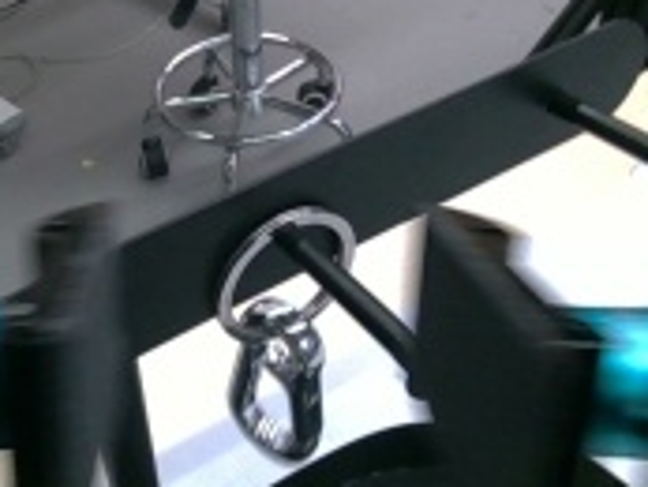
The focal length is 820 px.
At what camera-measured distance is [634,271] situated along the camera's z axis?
0.40m

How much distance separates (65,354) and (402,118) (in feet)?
0.30

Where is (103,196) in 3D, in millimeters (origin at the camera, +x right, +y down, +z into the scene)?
(-389, -82, 1384)

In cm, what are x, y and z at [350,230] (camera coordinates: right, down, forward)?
(0.4, -0.2, 15.2)

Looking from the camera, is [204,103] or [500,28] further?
[500,28]

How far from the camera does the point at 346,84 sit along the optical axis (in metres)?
1.63

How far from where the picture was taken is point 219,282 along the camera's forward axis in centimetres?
14.4

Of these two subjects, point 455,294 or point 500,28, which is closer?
point 455,294

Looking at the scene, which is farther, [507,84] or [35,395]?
[507,84]

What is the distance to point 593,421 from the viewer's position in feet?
0.27

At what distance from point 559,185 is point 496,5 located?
1.50m

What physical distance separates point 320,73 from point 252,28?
18.2cm

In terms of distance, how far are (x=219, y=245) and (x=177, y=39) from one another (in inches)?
66.49

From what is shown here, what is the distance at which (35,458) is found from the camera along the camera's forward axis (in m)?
0.08

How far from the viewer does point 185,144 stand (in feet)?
4.86

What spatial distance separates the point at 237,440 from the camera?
0.33 m

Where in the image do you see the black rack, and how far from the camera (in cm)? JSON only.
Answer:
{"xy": [406, 170], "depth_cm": 15.8}

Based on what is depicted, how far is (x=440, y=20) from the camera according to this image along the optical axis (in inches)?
71.06
